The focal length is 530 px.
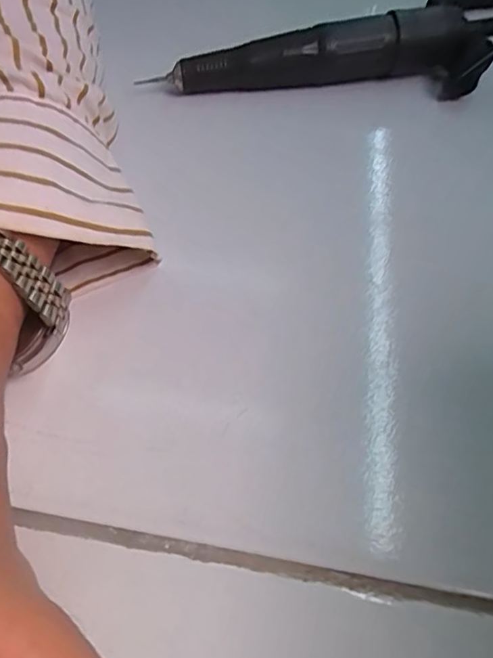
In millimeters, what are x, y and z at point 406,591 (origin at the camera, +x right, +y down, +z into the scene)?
(41, 70, 145)

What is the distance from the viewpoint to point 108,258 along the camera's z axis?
211 mm

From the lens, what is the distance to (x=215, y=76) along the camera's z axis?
27.7 cm

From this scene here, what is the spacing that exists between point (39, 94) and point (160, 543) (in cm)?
15.1

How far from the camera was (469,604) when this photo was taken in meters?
0.145

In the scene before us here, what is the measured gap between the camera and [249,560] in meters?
0.147

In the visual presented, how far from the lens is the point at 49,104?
177 mm

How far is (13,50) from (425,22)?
0.675ft

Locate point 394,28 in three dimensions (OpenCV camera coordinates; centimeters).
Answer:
(7.0, -14.8, 27.9)

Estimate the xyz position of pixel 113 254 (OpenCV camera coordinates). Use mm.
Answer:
(-55, -30, 213)

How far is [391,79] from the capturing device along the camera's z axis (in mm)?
303

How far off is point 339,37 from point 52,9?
14.3 centimetres

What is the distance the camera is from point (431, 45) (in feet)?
0.959

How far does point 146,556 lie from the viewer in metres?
0.145

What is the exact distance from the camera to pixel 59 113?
179mm
